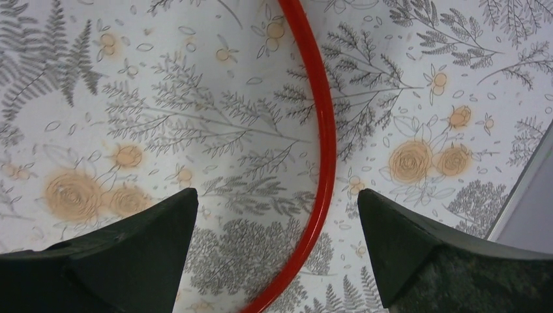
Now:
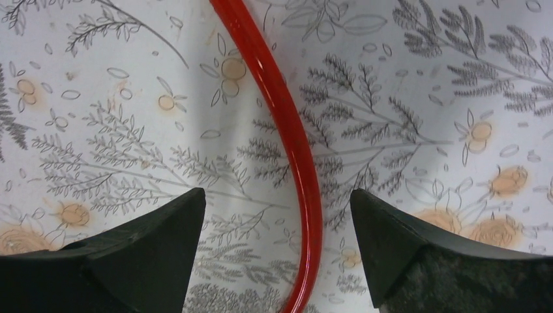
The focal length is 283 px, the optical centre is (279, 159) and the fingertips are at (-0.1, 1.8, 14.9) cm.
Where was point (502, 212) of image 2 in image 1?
[458, 141]
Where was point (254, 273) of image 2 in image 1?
[280, 205]
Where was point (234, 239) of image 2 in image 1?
[266, 173]
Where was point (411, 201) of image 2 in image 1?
[398, 134]
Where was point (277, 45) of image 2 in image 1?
[307, 14]
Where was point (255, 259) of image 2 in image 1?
[281, 191]
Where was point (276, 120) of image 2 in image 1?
[305, 68]
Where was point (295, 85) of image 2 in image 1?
[318, 44]
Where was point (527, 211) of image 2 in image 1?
[473, 140]
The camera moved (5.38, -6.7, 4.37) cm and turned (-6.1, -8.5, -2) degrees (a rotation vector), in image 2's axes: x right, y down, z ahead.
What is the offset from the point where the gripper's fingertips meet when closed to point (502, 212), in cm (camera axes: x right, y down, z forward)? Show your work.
Same point in image 1: (458, 141)
Lens distortion: small
Corrected for the turn = (458, 141) rotated by (6.1, 8.5, 2) degrees = (527, 114)
Parallax in y = 114 − 212 = -98 px
Pixels from centre = 114 − 159 = -45 px
Depth = (focal length × move down − pixels from centre × move ahead) ÷ parallax = (283 × (-6.7) − (-45) × 4.37) ÷ (-98) = (-1896.1 − (-196.65)) ÷ (-98) = -1699.45 ÷ (-98) = 17.3 cm
Right of the camera ≈ 13.9 cm
Down from the camera ≈ 3.3 cm
From the fingertips = (right, down, depth) − fingertips = (13.9, 3.3, 17.3) − (-0.1, 1.8, 14.9) = (14.0, 1.5, 2.4) cm
Between the fingers? no
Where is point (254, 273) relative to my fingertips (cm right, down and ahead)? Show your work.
Same point in image 1: (280, 205)
Lens distortion: small
Corrected for the turn = (280, 205) rotated by (6.1, 8.5, 2) degrees = (321, 176)
Parallax in y = 176 − 273 = -97 px
Pixels from centre = 176 − 159 = 17 px
Depth = (focal length × move down − pixels from centre × move ahead) ÷ parallax = (283 × (-6.7) − 17 × 4.37) ÷ (-97) = (-1896.1 − 74.29) ÷ (-97) = -1970.39 ÷ (-97) = 20.3 cm
Right of the camera = (x − centre x) × depth ÷ focal length = (254 − 279) × 20.3 ÷ 283 = -1.8 cm
Down from the camera = (y − centre y) × depth ÷ focal length = (273 − 159) × 20.3 ÷ 283 = 8.2 cm
From the fingertips = (right, down, depth) − fingertips = (-1.8, 8.2, 20.3) − (-0.1, 1.8, 14.9) = (-1.7, 6.4, 5.4) cm
Between the fingers? no
